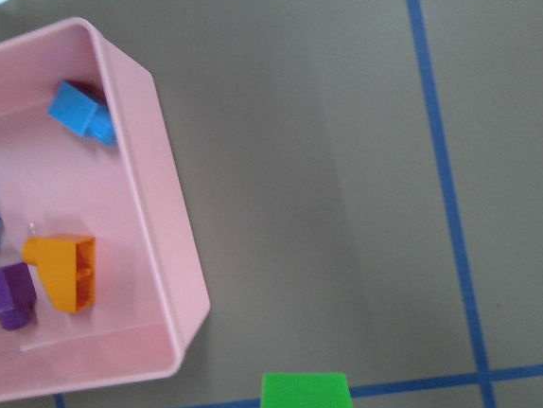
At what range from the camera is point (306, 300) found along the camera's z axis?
37.5cm

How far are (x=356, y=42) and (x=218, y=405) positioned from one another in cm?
33.7

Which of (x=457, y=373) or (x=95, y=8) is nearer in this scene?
(x=457, y=373)

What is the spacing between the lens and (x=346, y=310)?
1.214 feet

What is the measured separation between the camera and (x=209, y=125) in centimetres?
37.9

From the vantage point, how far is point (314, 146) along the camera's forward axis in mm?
365

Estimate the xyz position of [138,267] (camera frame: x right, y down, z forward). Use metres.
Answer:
(-0.122, 0.058, 0.399)

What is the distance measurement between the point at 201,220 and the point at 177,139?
0.074 meters

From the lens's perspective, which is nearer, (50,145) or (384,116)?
(384,116)

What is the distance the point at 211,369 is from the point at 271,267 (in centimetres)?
11.2

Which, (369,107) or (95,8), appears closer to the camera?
(369,107)

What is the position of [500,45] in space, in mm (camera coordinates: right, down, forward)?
(175, -120, 335)

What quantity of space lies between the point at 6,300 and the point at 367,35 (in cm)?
38.9

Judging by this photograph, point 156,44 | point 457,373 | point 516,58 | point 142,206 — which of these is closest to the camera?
point 142,206

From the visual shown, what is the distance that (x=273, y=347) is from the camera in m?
0.383

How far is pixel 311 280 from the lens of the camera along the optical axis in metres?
0.373

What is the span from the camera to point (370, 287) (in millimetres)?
365

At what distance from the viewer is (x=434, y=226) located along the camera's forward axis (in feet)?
1.157

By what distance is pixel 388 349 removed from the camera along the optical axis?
366mm

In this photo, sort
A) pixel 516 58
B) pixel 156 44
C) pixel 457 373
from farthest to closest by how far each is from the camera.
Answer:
pixel 156 44 > pixel 457 373 > pixel 516 58

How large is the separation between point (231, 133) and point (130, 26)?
131 millimetres

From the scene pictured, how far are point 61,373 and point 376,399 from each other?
25.9cm

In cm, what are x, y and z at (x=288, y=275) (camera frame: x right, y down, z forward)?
(1.4, 6.2, 37.7)
